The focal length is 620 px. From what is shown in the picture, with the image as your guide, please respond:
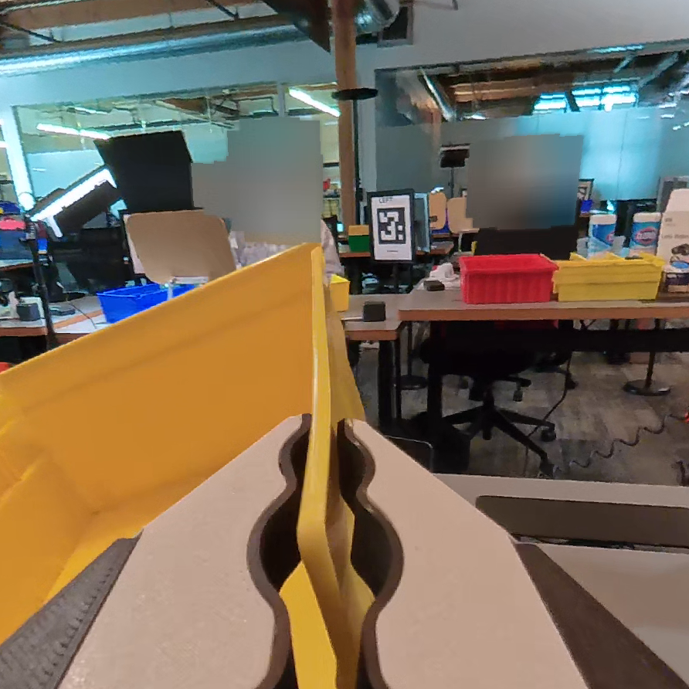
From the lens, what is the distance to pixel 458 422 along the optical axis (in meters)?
2.786

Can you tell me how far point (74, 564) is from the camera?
0.315 m

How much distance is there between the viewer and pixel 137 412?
0.362 metres

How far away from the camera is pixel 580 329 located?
196.5 cm

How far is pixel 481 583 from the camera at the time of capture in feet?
0.268

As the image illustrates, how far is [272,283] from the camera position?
34.8 centimetres

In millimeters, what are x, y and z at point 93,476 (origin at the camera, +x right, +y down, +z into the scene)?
(-152, 82, 365)

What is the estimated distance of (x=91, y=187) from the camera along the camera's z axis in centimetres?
208.9

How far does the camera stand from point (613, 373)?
405.5cm

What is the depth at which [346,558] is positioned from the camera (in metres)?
0.125
